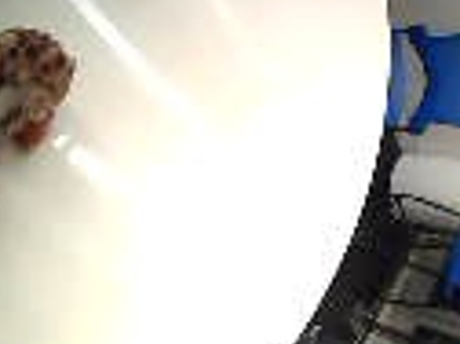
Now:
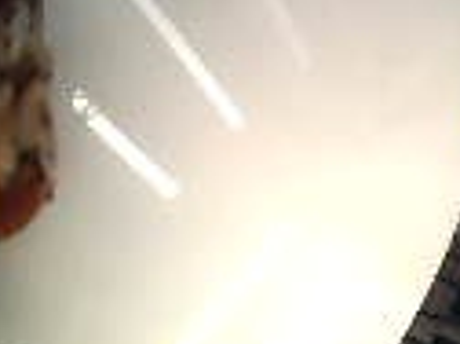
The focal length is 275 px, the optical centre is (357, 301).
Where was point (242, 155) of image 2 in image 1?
[133, 140]
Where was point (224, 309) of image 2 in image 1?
[128, 239]
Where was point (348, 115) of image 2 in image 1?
[211, 104]
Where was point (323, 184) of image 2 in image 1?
[195, 153]
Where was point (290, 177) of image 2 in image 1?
[168, 150]
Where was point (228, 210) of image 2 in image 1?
[126, 173]
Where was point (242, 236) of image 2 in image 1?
[137, 189]
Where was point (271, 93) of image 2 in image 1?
[149, 101]
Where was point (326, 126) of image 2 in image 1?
[193, 114]
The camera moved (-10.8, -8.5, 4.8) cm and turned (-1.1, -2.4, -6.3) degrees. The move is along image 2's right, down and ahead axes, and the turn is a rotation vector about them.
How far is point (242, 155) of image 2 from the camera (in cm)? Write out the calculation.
Same point in image 1: (133, 140)
Lens distortion: too large to triangulate
Depth ≈ 12.6 cm
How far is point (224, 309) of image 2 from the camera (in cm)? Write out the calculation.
Same point in image 1: (128, 239)
Lens distortion: too large to triangulate
Depth ≈ 15.4 cm
